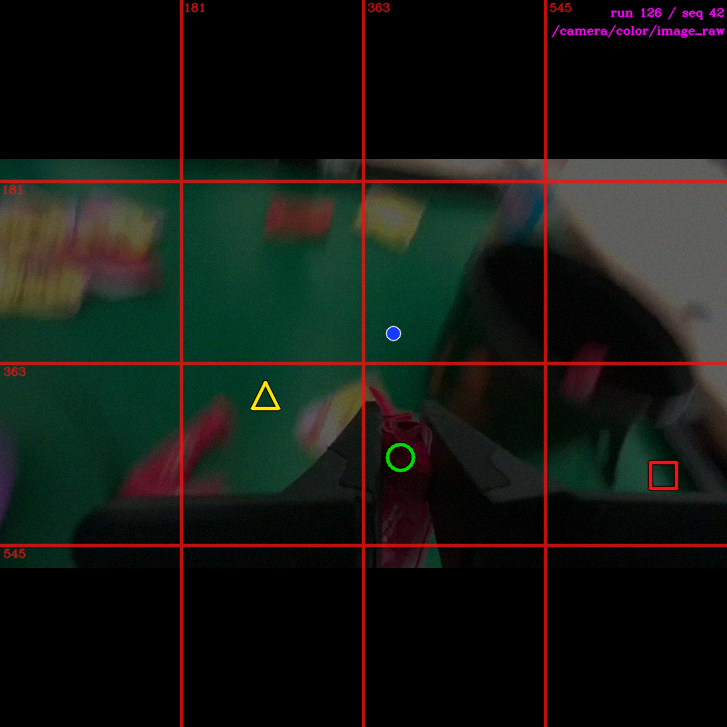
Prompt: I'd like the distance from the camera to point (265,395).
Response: 31.1 centimeters

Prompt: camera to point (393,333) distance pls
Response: 38.8 centimeters

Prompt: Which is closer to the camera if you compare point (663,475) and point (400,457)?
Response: Point (400,457)

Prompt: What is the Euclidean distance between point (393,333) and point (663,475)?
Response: 30.5 centimeters

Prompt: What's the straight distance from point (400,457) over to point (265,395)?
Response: 23.7 centimeters

